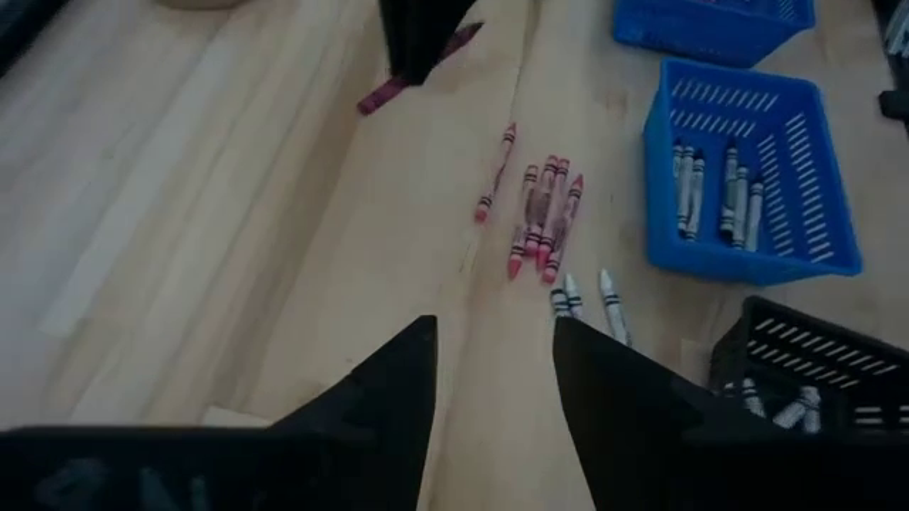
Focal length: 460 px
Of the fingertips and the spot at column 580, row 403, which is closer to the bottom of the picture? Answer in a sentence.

The spot at column 580, row 403 is closer to the bottom edge than the fingertips.

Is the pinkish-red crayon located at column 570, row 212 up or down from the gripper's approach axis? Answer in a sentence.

It's down in the gripper's frame.

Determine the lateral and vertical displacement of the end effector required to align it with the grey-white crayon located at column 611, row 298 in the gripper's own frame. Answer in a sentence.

It's 3.6 inches right and 2.8 inches down.

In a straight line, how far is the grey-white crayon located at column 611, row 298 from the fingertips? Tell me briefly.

My estimate: 8.4 inches.

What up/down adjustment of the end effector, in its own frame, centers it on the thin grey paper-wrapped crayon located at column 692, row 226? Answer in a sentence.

The gripper should go 1.3 inches down.

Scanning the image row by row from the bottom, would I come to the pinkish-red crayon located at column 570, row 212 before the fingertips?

No.

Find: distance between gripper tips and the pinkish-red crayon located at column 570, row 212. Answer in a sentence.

It measures 9.3 inches.

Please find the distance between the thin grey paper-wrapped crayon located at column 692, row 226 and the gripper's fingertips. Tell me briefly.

Close to 10.7 inches.

